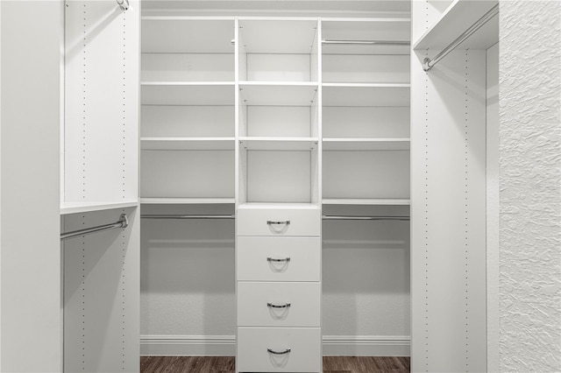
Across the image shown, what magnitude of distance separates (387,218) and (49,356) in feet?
6.50

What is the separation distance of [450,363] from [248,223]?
3.92ft

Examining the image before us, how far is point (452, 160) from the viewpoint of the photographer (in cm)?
190

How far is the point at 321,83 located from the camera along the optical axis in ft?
7.05

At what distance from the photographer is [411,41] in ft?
6.36

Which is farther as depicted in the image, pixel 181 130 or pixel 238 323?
pixel 181 130

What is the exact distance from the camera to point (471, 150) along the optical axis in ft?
6.23

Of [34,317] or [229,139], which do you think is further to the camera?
[229,139]

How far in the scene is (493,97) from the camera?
1.84m

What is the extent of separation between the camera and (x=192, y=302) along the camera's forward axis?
261 cm

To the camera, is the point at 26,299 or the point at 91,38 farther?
the point at 91,38

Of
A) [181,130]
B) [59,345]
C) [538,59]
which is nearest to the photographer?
[538,59]

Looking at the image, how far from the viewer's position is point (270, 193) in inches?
102

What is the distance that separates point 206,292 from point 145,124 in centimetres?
118

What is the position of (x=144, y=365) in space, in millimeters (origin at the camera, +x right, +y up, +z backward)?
(-844, -1110, -2436)

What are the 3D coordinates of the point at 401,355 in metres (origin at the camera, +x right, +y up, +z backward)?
(0.79, -1.10, -2.56)

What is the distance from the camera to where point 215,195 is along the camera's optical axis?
2596 millimetres

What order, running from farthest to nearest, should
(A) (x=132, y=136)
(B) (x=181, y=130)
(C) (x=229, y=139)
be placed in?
(B) (x=181, y=130) > (C) (x=229, y=139) > (A) (x=132, y=136)

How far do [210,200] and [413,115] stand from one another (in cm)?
117

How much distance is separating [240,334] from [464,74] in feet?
5.66

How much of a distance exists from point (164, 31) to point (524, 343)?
7.50ft

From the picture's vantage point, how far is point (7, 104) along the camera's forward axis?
22.1 inches
